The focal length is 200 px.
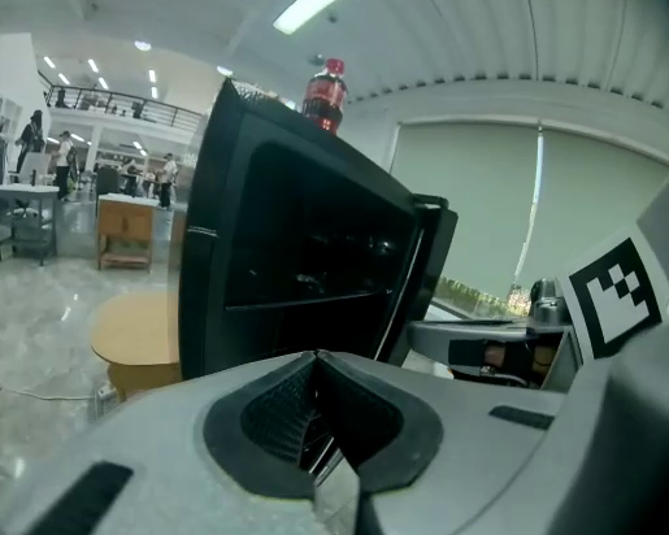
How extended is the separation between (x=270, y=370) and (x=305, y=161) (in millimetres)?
163

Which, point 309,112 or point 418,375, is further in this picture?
point 309,112

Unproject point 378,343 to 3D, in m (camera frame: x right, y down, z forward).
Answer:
(0.094, 0.159, 0.402)

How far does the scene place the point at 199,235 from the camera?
0.368ft

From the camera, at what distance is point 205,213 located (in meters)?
0.111

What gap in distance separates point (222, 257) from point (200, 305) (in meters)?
0.042

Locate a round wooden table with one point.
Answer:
[140,338]

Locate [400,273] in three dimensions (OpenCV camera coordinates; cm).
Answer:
(12.4, 1.2, 36.6)

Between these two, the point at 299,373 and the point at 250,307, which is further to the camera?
the point at 250,307

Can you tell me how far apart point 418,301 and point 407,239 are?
122 millimetres

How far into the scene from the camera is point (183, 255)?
109mm

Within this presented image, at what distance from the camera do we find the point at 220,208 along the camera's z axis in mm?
117

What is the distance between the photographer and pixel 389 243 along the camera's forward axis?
0.360 m

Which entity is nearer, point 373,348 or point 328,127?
point 328,127

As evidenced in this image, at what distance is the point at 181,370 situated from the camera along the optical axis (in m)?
0.133

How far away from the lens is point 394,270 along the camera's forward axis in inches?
14.47

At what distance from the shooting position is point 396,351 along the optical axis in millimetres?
394

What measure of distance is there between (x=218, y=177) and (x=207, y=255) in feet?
0.182
